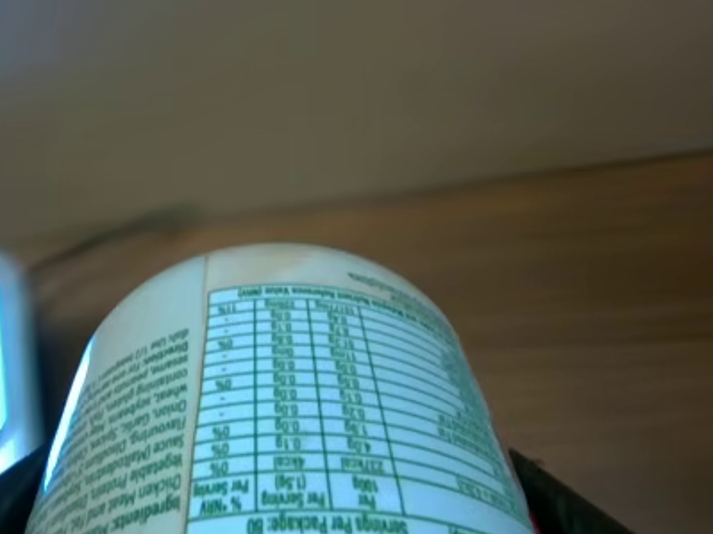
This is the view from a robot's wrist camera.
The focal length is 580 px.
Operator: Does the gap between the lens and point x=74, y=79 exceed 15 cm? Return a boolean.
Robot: True
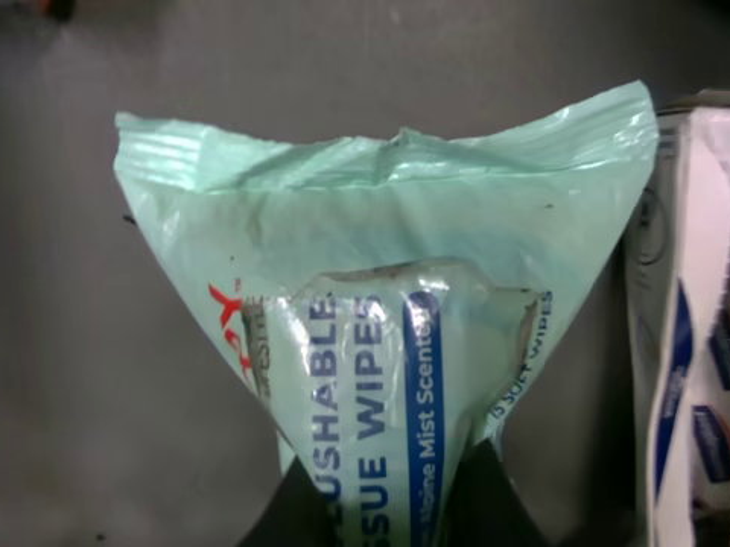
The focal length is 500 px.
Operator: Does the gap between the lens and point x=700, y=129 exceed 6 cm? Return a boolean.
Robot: True
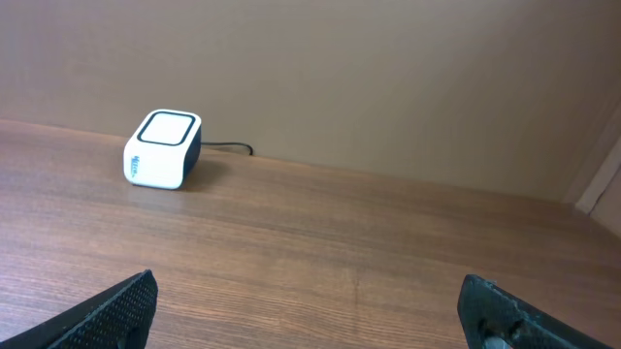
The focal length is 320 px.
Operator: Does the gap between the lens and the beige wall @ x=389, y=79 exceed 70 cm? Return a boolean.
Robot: False
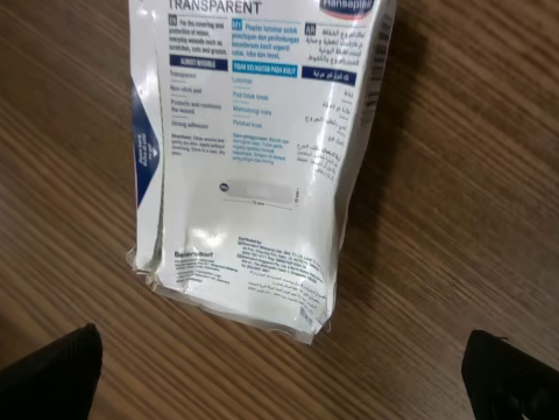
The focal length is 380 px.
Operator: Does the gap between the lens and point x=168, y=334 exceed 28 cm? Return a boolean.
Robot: False
